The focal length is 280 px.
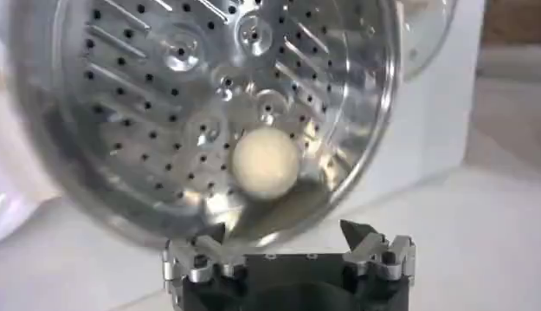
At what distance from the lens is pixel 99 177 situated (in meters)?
0.24

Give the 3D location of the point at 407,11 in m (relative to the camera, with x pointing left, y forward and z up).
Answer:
(-0.231, 0.476, 0.242)

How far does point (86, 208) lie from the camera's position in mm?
196

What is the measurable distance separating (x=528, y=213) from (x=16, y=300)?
0.86 metres

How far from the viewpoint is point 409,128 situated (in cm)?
60.7

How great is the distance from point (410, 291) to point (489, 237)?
7.60 inches

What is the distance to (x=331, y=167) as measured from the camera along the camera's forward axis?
0.31 m

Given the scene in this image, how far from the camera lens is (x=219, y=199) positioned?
0.31m

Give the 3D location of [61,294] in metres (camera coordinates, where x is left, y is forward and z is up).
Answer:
(0.312, 0.412, -0.207)

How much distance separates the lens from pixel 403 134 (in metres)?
0.60

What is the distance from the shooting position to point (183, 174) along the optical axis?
11.21 inches

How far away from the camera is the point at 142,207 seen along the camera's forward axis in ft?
0.83

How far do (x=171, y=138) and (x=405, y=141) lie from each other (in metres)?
0.52

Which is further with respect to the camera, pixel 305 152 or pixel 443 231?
pixel 443 231

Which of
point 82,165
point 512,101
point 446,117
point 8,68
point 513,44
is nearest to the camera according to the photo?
point 8,68

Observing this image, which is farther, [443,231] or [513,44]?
[513,44]

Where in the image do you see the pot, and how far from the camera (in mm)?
(209, 110), 277 mm

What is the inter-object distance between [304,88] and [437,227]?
413 mm
